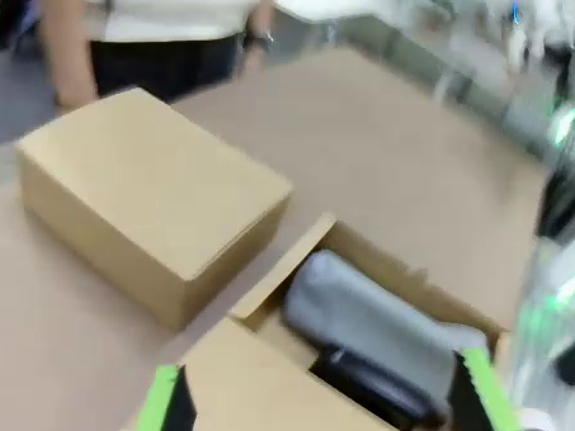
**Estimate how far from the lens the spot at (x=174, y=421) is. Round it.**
Close to 0.11 metres.

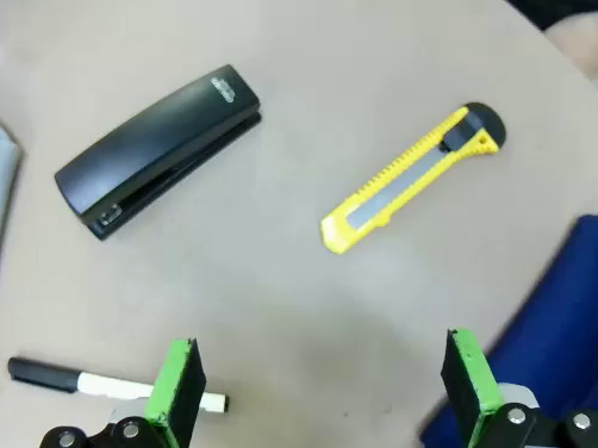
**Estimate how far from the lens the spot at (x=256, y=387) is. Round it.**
Close to 0.23 metres.

